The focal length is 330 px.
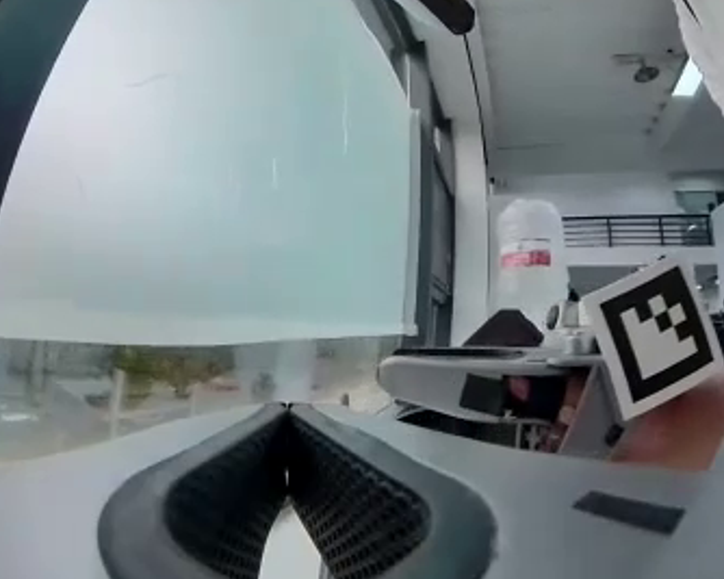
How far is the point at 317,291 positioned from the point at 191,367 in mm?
427

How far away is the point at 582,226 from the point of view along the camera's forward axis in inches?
202.19

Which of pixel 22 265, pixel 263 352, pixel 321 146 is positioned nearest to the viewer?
pixel 22 265

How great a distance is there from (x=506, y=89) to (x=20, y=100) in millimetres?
3691

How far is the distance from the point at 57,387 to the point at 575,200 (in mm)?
6562

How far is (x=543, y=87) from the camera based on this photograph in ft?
9.084

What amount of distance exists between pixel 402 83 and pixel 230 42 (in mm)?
1581

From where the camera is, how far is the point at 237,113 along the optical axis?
56.2 centimetres

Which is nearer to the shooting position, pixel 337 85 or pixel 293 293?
pixel 293 293

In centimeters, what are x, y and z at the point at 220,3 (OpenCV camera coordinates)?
(-26.4, -58.7, 46.9)

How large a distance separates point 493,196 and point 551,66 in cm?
137.6

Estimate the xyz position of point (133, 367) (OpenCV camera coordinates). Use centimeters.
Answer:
(-35.6, 13.9, 44.1)

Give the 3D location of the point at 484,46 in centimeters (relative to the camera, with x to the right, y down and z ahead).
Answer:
(114.2, -198.1, 232.2)

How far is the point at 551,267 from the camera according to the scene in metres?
1.222

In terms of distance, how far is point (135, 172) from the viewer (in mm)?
382

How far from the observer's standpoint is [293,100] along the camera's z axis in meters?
0.740

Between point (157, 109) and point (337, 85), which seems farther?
point (337, 85)

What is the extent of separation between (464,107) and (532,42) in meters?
0.817

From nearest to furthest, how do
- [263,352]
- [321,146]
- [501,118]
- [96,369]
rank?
1. [96,369]
2. [263,352]
3. [321,146]
4. [501,118]

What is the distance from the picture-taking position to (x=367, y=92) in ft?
3.937

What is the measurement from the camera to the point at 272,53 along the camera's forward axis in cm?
64.0

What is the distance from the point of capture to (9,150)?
0.541 ft

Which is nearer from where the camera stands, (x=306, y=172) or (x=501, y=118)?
(x=306, y=172)
